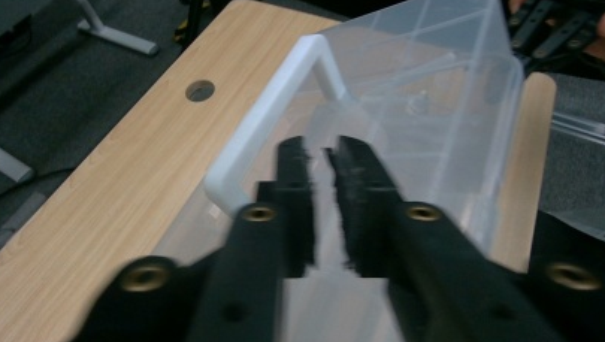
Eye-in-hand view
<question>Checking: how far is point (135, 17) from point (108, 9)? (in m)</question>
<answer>roughly 0.189 meters</answer>
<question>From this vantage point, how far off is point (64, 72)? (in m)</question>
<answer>Point (64, 72) sits about 1.509 meters away.</answer>
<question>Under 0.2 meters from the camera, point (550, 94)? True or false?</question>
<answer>false</answer>
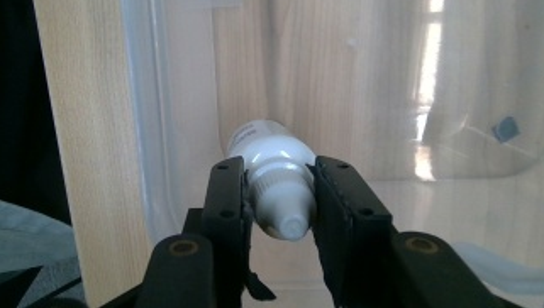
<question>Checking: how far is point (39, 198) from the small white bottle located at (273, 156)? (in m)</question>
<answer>roughly 0.238 meters</answer>
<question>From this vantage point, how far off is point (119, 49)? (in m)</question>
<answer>Point (119, 49) sits about 0.182 meters away.</answer>
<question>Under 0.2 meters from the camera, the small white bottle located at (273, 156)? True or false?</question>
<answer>true</answer>
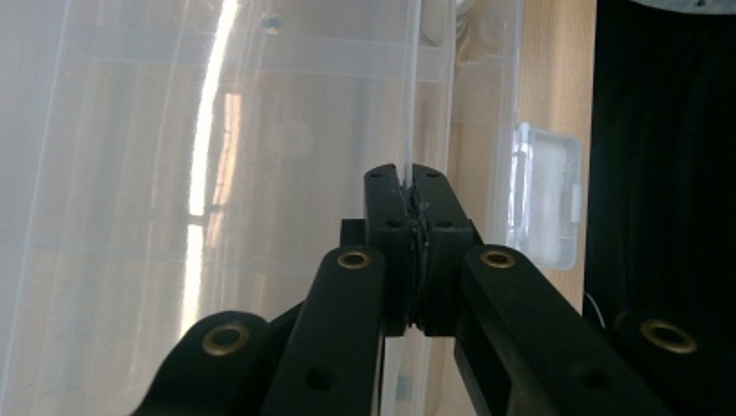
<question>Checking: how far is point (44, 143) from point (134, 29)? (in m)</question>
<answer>roughly 0.083 meters</answer>
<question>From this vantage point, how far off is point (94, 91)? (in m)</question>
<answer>Point (94, 91) sits about 0.226 meters away.</answer>
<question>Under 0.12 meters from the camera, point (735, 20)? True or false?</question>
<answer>false</answer>
